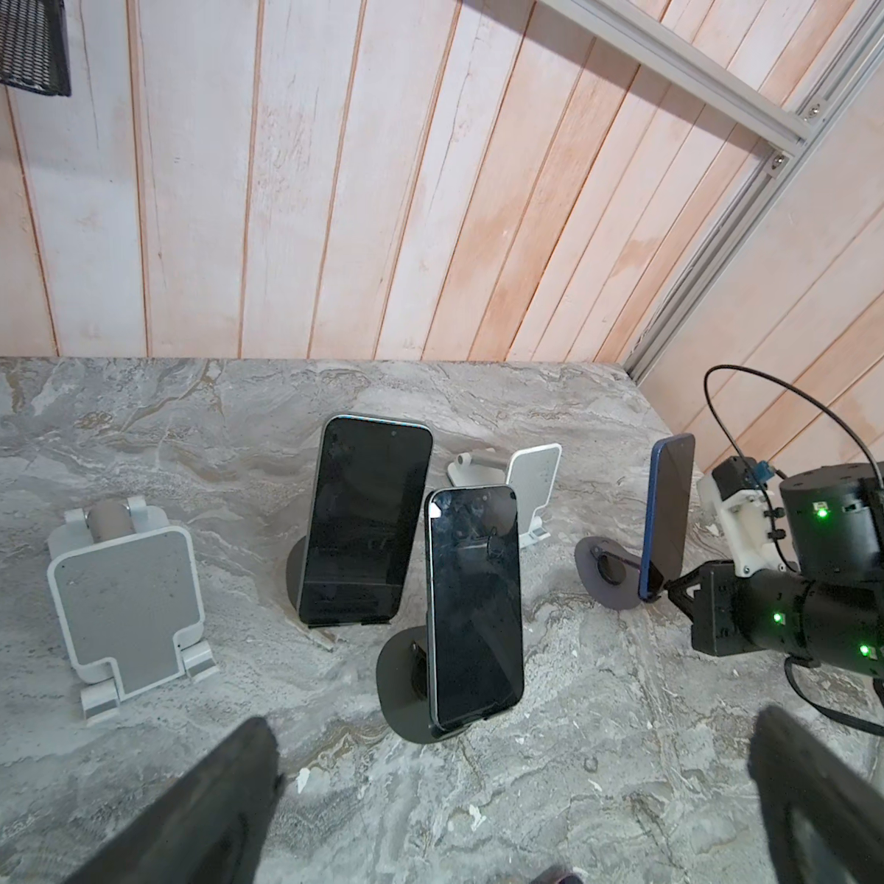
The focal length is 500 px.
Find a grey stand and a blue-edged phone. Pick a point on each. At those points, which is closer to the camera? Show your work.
Grey stand: pixel (608, 575), depth ≈ 53.1 cm
Blue-edged phone: pixel (671, 458), depth ≈ 45.8 cm
Comparison: 45.8 < 53.1
Closer to the camera: blue-edged phone
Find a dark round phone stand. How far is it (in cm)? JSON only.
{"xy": [401, 670], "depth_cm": 38.1}
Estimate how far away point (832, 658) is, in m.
0.329
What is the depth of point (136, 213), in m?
0.394
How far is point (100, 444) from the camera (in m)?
0.392
